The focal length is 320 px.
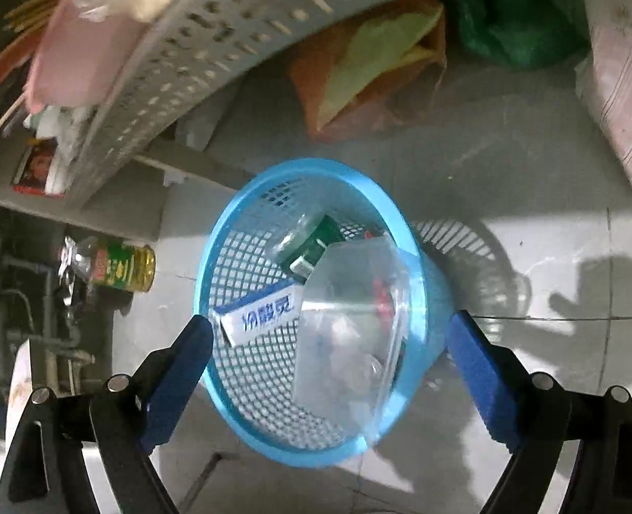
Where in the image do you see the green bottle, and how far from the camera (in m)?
[308,244], 0.271 m

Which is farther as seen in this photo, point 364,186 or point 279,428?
point 279,428

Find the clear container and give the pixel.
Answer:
(356,326)

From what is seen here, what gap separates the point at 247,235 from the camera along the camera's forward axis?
326 millimetres

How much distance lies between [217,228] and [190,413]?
0.643 meters

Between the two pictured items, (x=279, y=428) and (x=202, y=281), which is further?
(x=202, y=281)

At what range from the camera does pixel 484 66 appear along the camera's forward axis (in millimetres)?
330

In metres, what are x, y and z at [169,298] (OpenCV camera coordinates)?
(-0.430, 0.127, 0.854)

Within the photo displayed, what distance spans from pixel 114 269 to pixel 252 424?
864mm

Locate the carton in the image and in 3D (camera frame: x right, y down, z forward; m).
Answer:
(262,312), at (-0.050, 0.052, 0.288)

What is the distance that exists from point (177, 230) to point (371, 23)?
781 mm

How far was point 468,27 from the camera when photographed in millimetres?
269

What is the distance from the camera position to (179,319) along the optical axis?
796mm

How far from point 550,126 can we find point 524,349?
264mm

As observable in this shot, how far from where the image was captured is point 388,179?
430mm

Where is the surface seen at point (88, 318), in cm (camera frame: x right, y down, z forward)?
(-110.6, 31.9, 122.1)

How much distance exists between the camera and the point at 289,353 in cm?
35.9

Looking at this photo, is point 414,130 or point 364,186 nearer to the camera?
point 364,186

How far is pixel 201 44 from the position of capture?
0.133 metres

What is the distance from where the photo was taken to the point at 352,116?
1.228 ft
